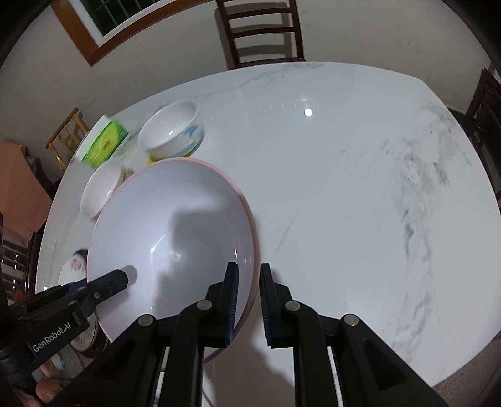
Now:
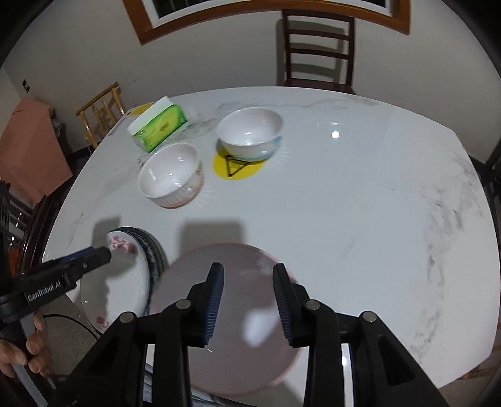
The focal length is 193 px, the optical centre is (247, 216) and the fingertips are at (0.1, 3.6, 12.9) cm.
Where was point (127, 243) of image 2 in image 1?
[82, 263]
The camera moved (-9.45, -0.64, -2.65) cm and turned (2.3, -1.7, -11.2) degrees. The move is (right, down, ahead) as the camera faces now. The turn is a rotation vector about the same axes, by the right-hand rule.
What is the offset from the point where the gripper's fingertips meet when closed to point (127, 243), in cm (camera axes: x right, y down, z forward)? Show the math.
Match in image 1: (82, 263)
Lens distortion: too large to triangulate
Estimated depth ≈ 26.6 cm
Right of the camera ≈ -19.5 cm
Down from the camera ≈ 4.3 cm
Offset = (right, down, depth) − fingertips = (-19.5, 4.3, 26.6) − (0.1, 3.6, 12.9) = (-19.6, 0.7, 13.7) cm
Between the fingers? no
